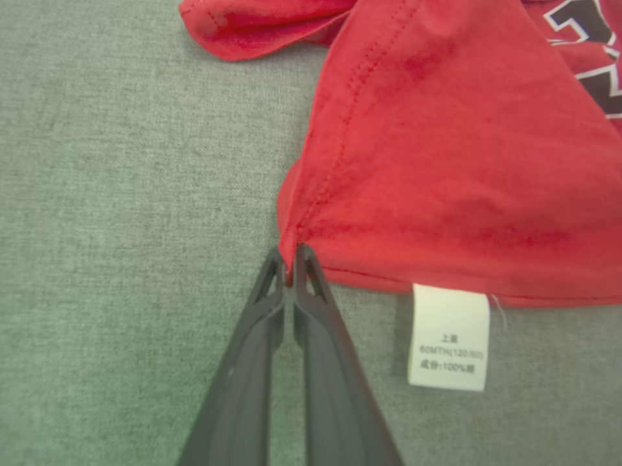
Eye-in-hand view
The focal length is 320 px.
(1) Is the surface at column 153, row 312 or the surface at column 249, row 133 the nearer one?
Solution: surface at column 153, row 312
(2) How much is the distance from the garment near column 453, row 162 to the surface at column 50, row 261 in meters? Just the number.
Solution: 0.156
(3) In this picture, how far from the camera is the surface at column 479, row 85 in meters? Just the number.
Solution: 0.148
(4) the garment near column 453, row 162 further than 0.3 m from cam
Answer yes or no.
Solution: no
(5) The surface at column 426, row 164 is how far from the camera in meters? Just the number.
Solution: 0.135
